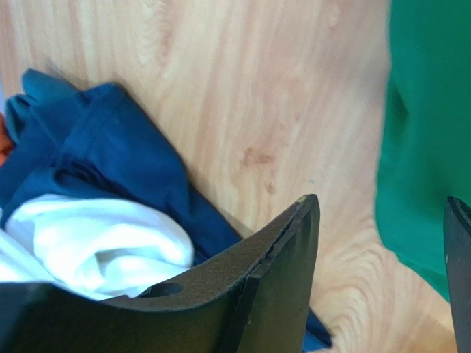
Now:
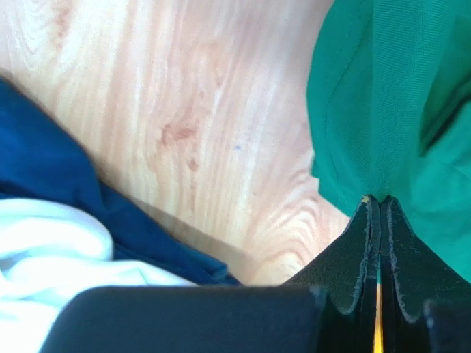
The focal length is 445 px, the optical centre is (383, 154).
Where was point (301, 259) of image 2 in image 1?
[365, 297]
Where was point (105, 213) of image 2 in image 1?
[190, 221]
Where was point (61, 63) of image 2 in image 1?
[165, 79]
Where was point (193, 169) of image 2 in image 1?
[270, 193]
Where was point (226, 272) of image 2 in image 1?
hidden
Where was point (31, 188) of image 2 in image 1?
[132, 191]
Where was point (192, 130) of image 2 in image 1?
[271, 157]
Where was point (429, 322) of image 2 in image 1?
on the gripper
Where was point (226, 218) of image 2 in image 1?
hidden
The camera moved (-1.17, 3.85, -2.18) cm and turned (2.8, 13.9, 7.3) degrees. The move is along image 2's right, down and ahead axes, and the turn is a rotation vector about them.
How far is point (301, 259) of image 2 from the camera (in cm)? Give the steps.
Match in image 1: (365, 297)
Lens distortion: small
Without the rotation = (365, 297) rotated by (-2.8, -13.9, -7.3) degrees = (274, 335)
Disparity in y = 335 − 259 = 76 px
Pixels from centre = 335 − 154 = 181 px
Depth = (focal length × move down − pixels from centre × move ahead) ÷ disparity = (445 × 3.85 − 181 × (-2.18)) ÷ 76 = (1713.25 − (-394.58)) ÷ 76 = 2107.83 ÷ 76 = 27.7 cm
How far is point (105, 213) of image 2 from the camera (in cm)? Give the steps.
Match in image 1: (190, 221)
Lens distortion: small
Without the rotation = (190, 221) rotated by (-2.8, -13.9, -7.3) degrees = (55, 291)
Disparity in y = 291 − 213 = 78 px
Pixels from centre = 291 − 154 = 137 px
Depth = (focal length × move down − pixels from centre × move ahead) ÷ disparity = (445 × 3.85 − 137 × (-2.18)) ÷ 78 = (1713.25 − (-298.66)) ÷ 78 = 2011.91 ÷ 78 = 25.8 cm
